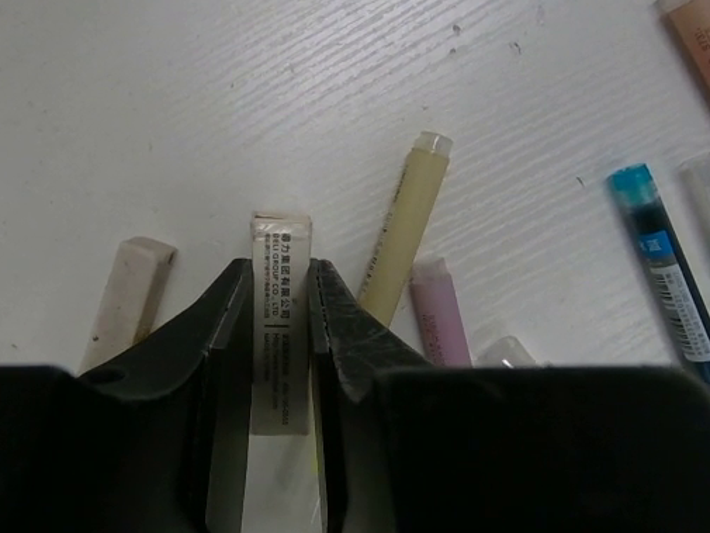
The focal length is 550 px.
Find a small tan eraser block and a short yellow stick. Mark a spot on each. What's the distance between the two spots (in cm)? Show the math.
Small tan eraser block: at (279, 234), depth: about 14.1 cm
Short yellow stick: at (405, 224), depth: about 15.7 cm
Gap across the image: about 3.5 cm
Depth gap = 15.7 - 14.1 = 1.6 cm
Straight-line distance = sqrt(gap across the image^2 + depth gap^2) = sqrt(3.5^2 + 1.6^2) = 3.8 cm
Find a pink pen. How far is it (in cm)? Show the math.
Position in the image: (440, 315)
Edges: (416, 319), (459, 309)
Size in the image = sqrt((459 - 416)^2 + (319 - 309)^2) = 44 px
Actual size: about 1.3 cm
Distance from the camera = focal length * actual size / size in the image = 550 * 1.3 / 44 = 16.2 cm
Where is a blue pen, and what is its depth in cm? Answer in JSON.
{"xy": [665, 273], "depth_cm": 15.7}
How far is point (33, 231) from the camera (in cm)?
17.0
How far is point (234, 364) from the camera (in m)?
0.091
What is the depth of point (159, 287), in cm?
16.1
